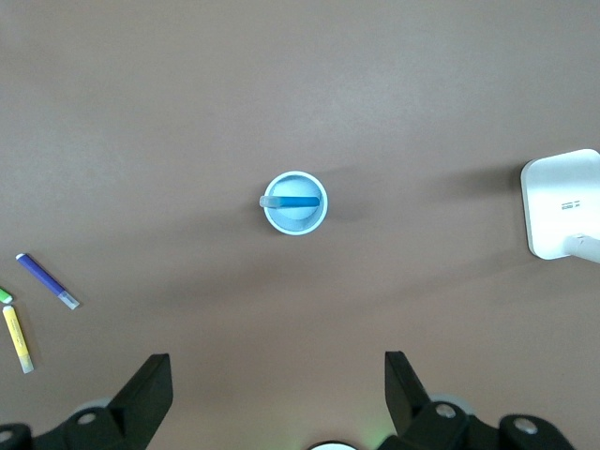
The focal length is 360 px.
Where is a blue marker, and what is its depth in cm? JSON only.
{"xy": [23, 258], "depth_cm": 62.7}
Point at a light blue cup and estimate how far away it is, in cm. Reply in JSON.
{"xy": [296, 220], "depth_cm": 59.2}
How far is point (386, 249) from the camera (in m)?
0.617
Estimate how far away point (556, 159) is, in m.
0.563
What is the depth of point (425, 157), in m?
0.584
